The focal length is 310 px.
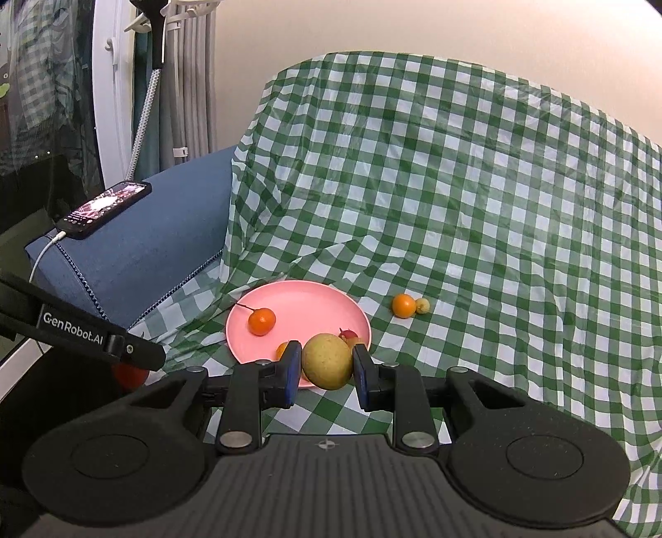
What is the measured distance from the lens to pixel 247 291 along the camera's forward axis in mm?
481

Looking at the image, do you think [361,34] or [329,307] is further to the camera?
[361,34]

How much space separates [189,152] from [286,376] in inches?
42.35

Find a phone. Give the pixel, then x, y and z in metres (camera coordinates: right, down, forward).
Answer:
(104,208), at (-0.314, -0.096, 0.344)

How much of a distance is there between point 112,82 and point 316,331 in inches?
43.94

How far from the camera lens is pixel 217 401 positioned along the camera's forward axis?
0.282 feet

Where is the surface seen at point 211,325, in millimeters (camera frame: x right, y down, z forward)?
(-169, 70, 423)

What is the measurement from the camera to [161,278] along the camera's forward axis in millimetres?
403

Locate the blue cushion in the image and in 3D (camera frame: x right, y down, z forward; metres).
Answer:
(145, 248), at (-0.248, -0.040, 0.369)

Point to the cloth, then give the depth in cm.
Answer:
[455, 186], 61.4 cm

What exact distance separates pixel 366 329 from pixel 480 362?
183 millimetres

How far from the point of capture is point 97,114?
75.9 centimetres

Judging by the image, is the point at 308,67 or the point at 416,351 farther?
the point at 308,67

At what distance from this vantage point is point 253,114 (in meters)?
0.960

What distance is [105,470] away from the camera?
0.038 meters

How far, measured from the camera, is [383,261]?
0.596 meters

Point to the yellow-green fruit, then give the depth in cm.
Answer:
(327, 360), 12.1 cm

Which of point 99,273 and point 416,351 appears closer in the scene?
point 99,273

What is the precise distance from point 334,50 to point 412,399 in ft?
3.193

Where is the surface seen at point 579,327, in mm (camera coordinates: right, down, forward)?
(485, 96, 445)

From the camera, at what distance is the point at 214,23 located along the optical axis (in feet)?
2.577
